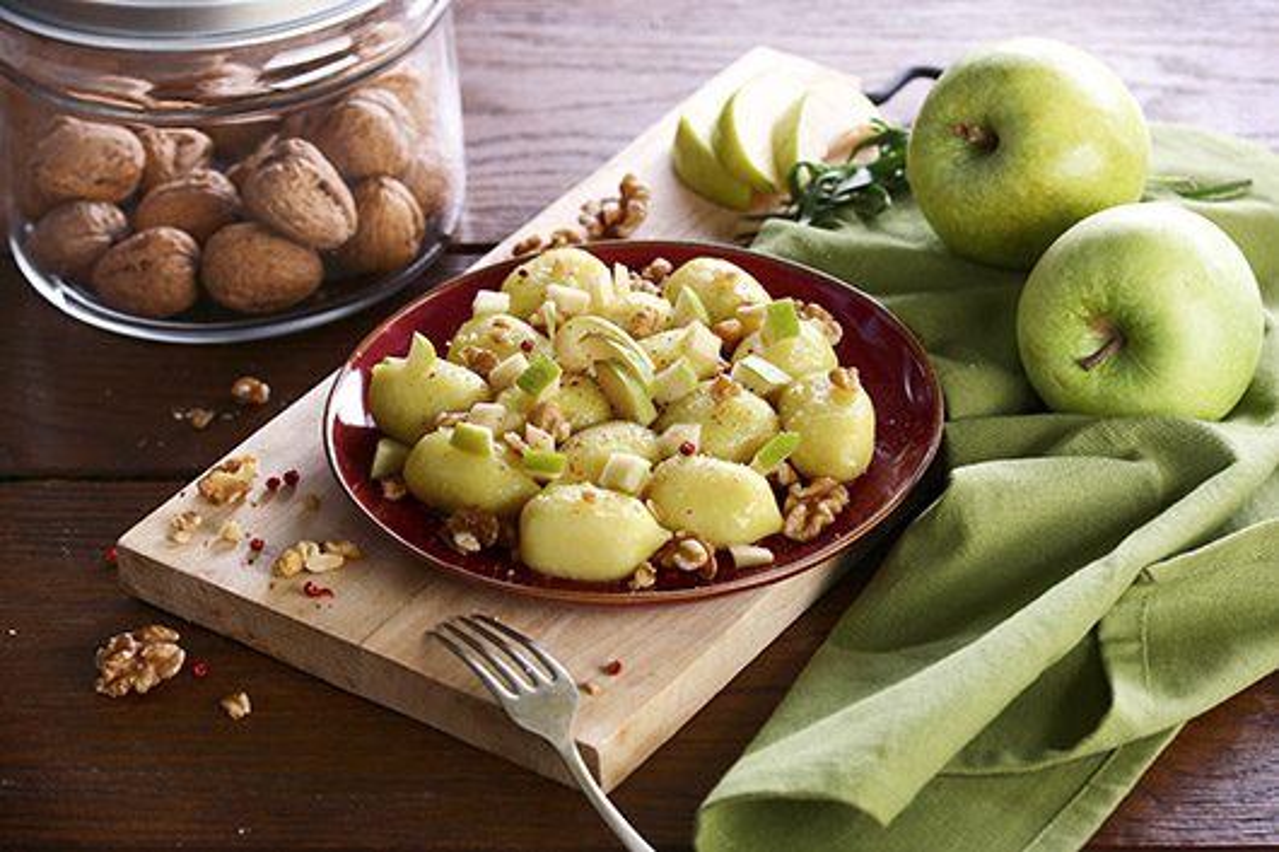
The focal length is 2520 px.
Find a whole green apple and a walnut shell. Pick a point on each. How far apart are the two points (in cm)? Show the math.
Whole green apple: at (1142, 317), depth ≈ 79.6 cm
Walnut shell: at (259, 269), depth ≈ 87.6 cm
Offset across the image ≈ 29.2 cm
Depth offset = 87.6 − 79.6 = 8.0 cm
Distance = √(offset across the image² + depth offset²) = √(29.2² + 8.0²) = 30.3 cm
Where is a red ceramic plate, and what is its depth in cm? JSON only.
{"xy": [498, 570], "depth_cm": 74.8}
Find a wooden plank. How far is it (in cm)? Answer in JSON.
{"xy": [423, 599], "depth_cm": 76.1}
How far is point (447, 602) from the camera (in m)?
0.761
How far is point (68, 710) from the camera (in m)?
0.746
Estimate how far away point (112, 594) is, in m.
0.791
